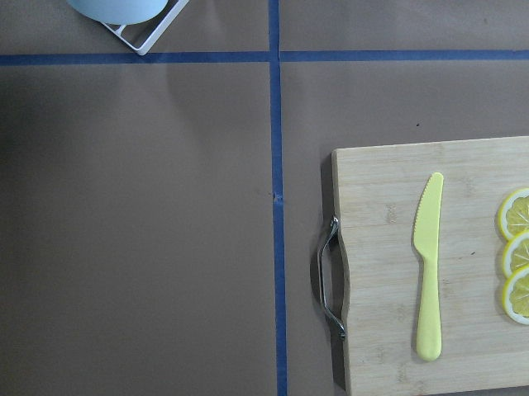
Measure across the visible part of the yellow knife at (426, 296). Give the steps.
Real size ~ 16.9 cm
Edges: (426, 360), (428, 180)
Size in pixels = sqrt((428 - 426)**2 + (360 - 180)**2) = 180 px
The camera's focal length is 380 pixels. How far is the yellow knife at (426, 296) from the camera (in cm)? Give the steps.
Depth = focal length * real size / size in pixels = 380 * 16.9 / 180 = 35.7 cm
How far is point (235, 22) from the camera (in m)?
0.362
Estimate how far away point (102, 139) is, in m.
0.358
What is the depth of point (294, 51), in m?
0.365
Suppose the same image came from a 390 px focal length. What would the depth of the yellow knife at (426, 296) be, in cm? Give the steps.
Depth = focal length * real size / size in pixels = 390 * 16.9 / 180 = 36.6 cm
